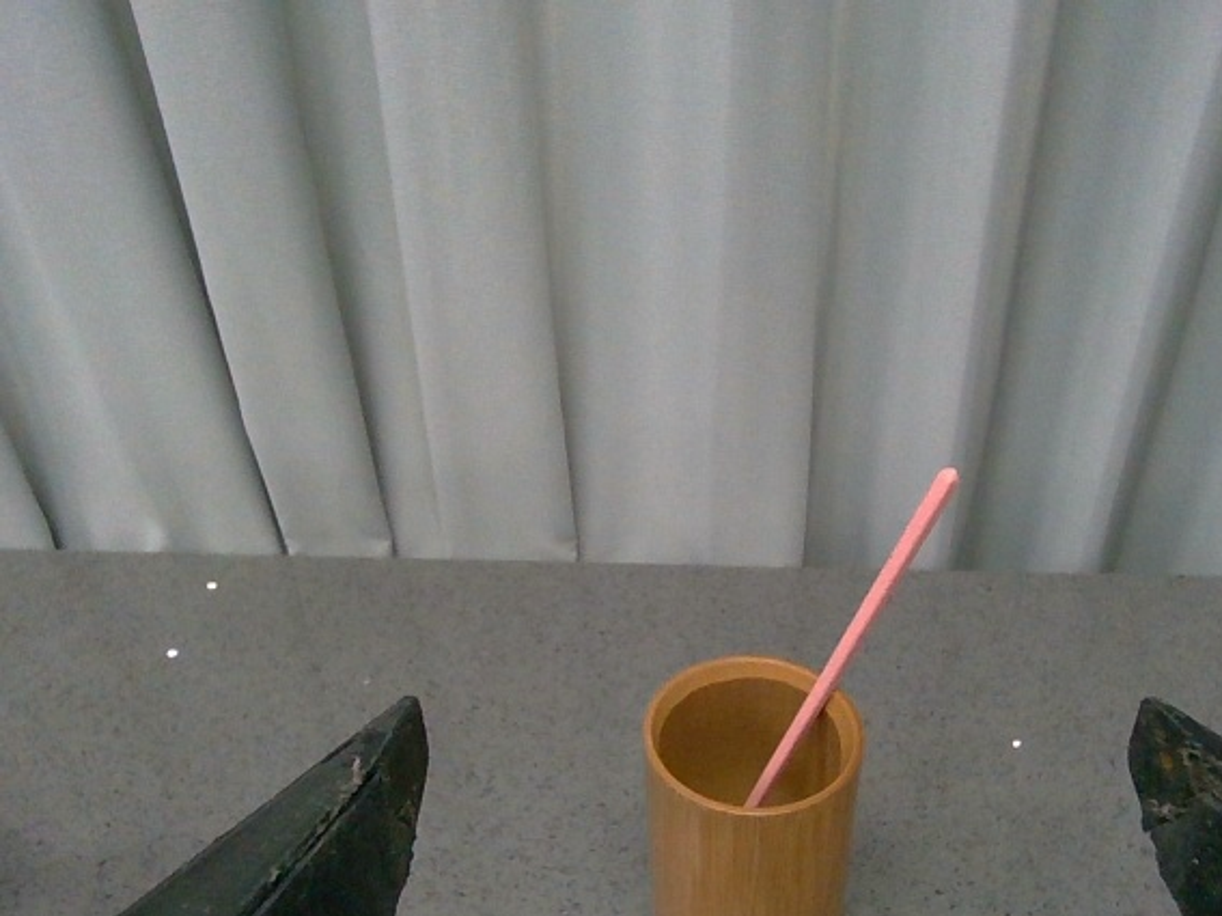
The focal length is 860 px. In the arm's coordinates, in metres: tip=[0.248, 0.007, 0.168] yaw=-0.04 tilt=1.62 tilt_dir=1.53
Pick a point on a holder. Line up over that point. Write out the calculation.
Holder: at (753, 848)
Going straight down, the gripper lands: below the picture
Gap right in the picture ≈ 0.008 m
Gap up in the picture ≈ 0.129 m
Picture right, in the arm's axes = (cos(yaw), sin(yaw)) = (cos(-0.04), sin(-0.04)) = (0.999, -0.040)
Picture up, in the arm's axes = (-sin(yaw), cos(yaw)) = (0.040, 0.999)
Move = gap right × picture right + gap up × picture up = 0.008 × (0.999, -0.040) + 0.129 × (0.040, 0.999) = (0.013, 0.129) m
New position = tip + move = (0.248, 0.007) + (0.013, 0.129) = (0.261, 0.136) m
Distance to move = √(0.013² + 0.129²) = 0.130 m
Lined up before moving (within 0.02 m)? 0.130 ≥ 0.02, so no
